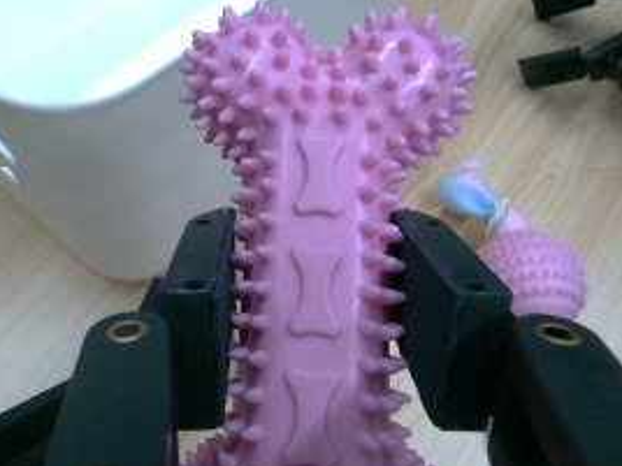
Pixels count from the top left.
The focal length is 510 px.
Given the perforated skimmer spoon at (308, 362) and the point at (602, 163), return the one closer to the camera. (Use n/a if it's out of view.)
n/a
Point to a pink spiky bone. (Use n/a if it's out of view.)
(323, 230)
